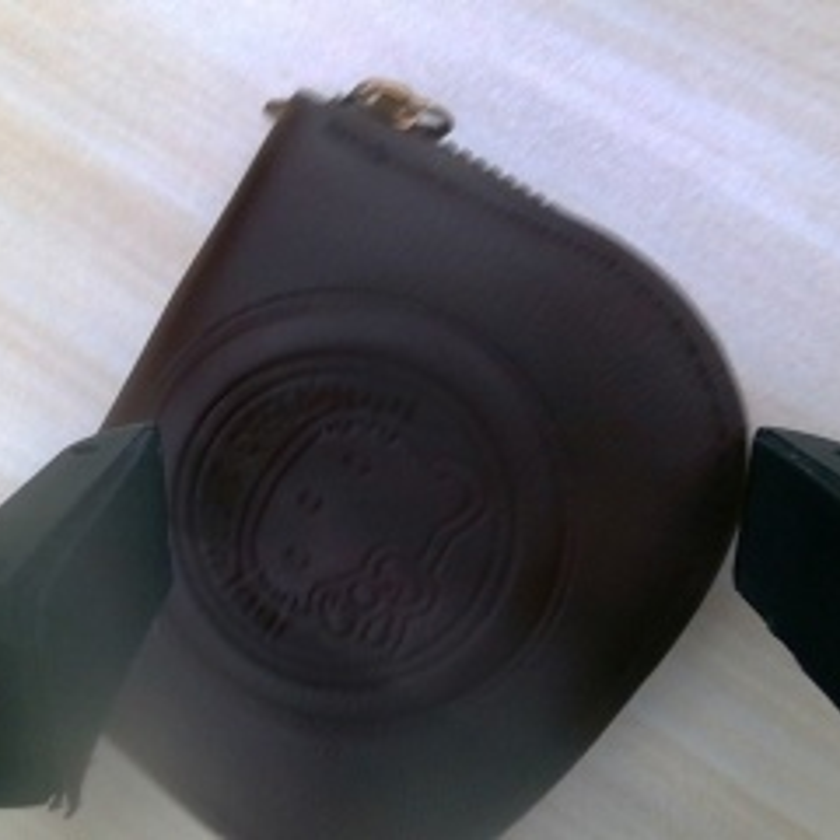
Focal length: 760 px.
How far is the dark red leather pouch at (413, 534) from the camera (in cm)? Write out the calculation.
True span ≈ 8.5 cm
Edges: (133, 373), (649, 670)
Apparent span = √((649 − 133)² + (670 − 373)²) = 595 px
Depth = focal length × true span ÷ apparent span = 760 × 8.5 ÷ 595 = 10.9 cm
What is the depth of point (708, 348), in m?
0.096
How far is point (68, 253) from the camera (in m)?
0.140
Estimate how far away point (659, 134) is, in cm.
11.7
